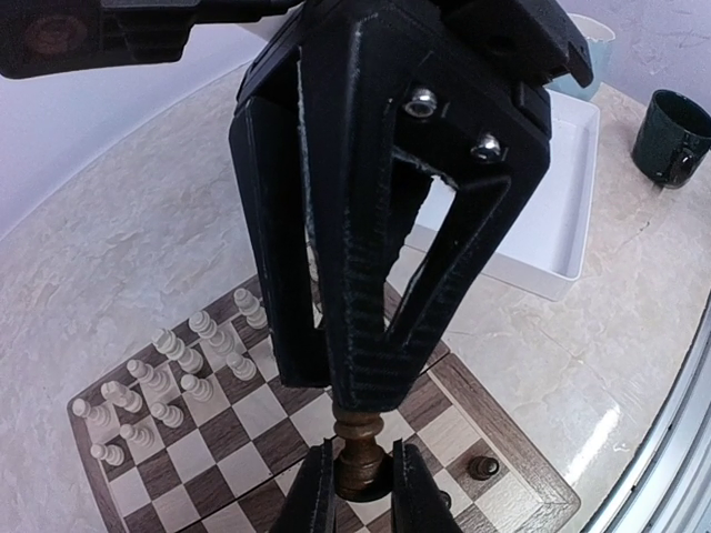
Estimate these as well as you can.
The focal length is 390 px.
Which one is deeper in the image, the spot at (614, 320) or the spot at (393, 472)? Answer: It would be the spot at (614, 320).
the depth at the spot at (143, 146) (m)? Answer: Close to 0.482 meters.
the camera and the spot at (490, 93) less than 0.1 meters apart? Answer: yes
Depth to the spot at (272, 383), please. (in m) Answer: 0.259 meters from the camera.
